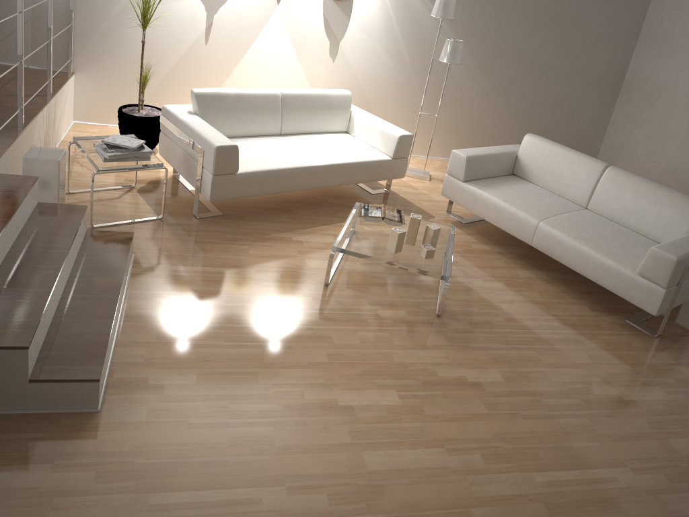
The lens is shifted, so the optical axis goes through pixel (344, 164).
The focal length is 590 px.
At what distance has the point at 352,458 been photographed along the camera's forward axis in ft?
7.62

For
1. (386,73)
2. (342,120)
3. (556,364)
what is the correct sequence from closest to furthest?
(556,364) < (342,120) < (386,73)

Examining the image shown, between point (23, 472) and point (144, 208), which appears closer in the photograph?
point (23, 472)

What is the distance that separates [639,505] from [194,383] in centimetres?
189

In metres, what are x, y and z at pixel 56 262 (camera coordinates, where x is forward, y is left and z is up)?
(2.69, 1.31, -0.45)

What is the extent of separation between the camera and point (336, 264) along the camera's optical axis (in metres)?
3.72

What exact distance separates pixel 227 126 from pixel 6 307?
7.47 feet

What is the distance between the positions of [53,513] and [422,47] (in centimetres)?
478

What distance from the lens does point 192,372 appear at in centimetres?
261

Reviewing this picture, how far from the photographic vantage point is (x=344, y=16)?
5.47m

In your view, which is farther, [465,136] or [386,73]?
[465,136]

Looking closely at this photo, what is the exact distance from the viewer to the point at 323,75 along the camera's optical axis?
5.63 meters

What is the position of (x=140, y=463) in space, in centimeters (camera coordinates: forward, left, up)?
(213, 74, -108)

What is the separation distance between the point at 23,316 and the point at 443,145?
4.58 meters

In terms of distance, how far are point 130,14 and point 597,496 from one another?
15.5 feet

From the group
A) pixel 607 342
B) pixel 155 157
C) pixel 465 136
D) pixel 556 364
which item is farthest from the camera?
pixel 465 136

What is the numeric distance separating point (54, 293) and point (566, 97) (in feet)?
17.6

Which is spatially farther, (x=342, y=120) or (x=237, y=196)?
(x=342, y=120)

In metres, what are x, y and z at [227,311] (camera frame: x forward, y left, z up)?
(3.07, 0.61, -0.77)

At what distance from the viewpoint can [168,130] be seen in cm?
425

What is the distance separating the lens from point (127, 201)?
403 centimetres

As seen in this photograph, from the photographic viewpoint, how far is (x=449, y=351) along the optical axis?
10.2ft

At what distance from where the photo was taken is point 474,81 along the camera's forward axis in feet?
19.7
